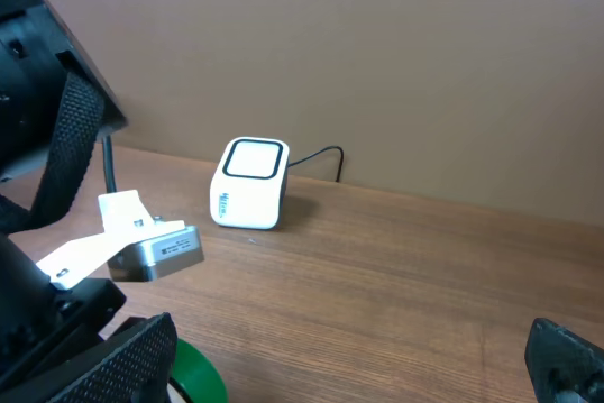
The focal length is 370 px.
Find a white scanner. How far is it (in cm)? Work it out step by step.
Location: (248, 184)
Endpoints: (212, 179), (286, 186)
Apparent size = √((286 - 212)² + (186 - 179)²) = 74 px
Real size ≈ 9.5 cm
Depth = focal length × real size / apparent size = 370 × 9.5 / 74 = 47.5 cm
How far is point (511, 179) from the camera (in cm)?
58.6
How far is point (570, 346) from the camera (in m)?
0.077
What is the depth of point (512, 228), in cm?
55.3
